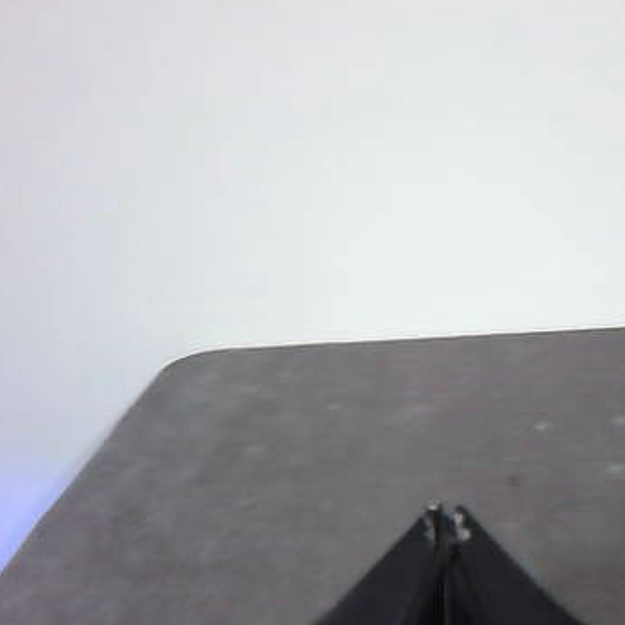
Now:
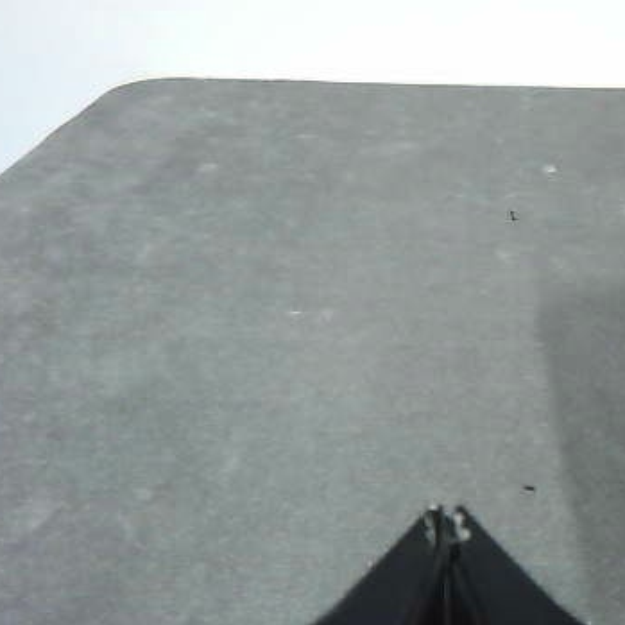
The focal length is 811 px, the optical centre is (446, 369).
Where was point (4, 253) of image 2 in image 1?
[90, 561]
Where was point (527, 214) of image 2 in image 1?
[525, 480]
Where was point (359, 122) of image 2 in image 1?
[377, 387]
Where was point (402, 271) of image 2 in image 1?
hidden
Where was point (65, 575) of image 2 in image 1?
out of view
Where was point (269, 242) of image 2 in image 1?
[309, 530]
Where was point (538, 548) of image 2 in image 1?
out of view
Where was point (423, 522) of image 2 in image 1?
on the gripper
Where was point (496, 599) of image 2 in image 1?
on the gripper
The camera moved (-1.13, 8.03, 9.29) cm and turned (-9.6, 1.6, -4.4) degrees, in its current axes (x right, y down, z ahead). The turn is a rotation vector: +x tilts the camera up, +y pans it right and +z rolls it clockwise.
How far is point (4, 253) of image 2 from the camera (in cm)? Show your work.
Match in image 1: (90, 561)
Lens distortion: small
Corrected for the turn = (90, 561) rotated by (9.6, -1.6, 4.4) degrees = (63, 395)
Disparity in y = 395 - 253 = 142 px
Pixels from centre = 395 - 369 = 26 px
Depth = (focal length · move down - pixels from centre · move ahead) / disparity = (811 · 8.03 - 26 · 9.29) / 142 = (6512.33 - 241.54) / 142 = 6270.79 / 142 = 44.2 cm
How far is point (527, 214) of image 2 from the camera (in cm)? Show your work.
Match in image 1: (525, 480)
Lens distortion: small
Corrected for the turn = (525, 480) rotated by (9.6, -1.6, 4.4) degrees = (498, 348)
Disparity in y = 348 - 214 = 134 px
Pixels from centre = 348 - 369 = -21 px
Depth = (focal length · move down - pixels from centre · move ahead) / disparity = (811 · 8.03 - (-21) · 9.29) / 134 = (6512.33 - (-195.09)) / 134 = 6707.42 / 134 = 50.1 cm
